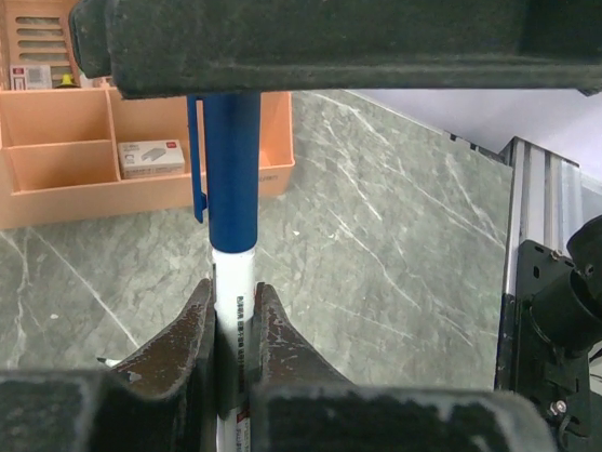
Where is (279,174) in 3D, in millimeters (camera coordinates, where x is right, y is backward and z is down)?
(-22, -448, -49)

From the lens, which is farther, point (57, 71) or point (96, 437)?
point (57, 71)

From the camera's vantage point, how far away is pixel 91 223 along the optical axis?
15.40 inches

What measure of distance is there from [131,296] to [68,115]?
159 millimetres

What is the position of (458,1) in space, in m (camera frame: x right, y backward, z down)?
(0.023, -0.071, -0.033)

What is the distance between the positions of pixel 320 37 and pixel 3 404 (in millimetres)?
58

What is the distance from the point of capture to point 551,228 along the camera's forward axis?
0.563m

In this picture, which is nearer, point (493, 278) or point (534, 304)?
point (534, 304)

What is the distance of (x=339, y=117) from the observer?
0.585 meters

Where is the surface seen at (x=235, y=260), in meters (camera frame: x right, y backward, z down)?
(-0.015, -0.103, 0.008)

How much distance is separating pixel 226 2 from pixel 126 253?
356 millimetres

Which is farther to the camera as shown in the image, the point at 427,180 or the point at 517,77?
the point at 427,180

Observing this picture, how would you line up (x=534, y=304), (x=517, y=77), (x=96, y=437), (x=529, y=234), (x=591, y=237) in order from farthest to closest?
1. (x=529, y=234)
2. (x=534, y=304)
3. (x=591, y=237)
4. (x=517, y=77)
5. (x=96, y=437)

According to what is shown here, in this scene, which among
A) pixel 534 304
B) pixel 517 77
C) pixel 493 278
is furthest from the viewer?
pixel 493 278

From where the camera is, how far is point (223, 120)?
0.289 feet

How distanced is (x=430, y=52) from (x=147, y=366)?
68 millimetres

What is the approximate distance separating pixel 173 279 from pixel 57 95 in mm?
173

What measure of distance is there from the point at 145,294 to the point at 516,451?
0.365 meters

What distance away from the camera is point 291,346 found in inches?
3.58

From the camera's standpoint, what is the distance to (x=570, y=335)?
0.425m

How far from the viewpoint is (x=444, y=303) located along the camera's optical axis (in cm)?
45.1

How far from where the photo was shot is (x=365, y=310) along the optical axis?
42.1 centimetres

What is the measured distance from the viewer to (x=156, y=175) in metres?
0.406
